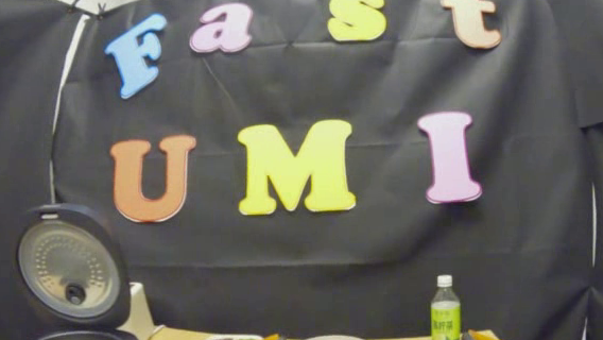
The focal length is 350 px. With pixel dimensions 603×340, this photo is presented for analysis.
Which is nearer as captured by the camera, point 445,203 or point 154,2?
point 445,203

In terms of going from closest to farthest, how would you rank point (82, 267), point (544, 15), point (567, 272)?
point (82, 267) < point (567, 272) < point (544, 15)

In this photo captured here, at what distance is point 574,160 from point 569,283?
438mm

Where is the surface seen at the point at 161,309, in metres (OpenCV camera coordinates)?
(-0.468, 0.478, 0.939)

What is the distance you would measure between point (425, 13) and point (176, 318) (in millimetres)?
1407

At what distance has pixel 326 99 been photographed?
40.52 inches

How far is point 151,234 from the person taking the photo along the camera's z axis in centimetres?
99.9

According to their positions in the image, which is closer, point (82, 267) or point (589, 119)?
point (82, 267)

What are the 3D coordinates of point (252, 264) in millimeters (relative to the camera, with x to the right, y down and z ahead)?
(-153, 308, 963)

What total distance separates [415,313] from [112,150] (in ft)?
3.828

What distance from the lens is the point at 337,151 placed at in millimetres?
1004

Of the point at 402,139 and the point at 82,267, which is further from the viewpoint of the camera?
the point at 402,139

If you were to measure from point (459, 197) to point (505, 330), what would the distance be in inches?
19.45

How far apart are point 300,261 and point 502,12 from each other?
1.206m

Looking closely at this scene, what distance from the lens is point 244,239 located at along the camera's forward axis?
0.980 metres

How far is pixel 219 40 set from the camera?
3.664 feet

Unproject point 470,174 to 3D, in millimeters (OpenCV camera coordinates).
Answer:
(482, 7, 889)

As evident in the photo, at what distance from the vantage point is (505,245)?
0.828 meters

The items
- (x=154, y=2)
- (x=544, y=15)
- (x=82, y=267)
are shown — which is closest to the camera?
(x=82, y=267)

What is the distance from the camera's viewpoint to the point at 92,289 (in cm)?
49.2

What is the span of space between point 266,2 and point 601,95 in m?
1.175

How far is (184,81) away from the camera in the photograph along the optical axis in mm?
1096

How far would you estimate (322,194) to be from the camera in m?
0.984
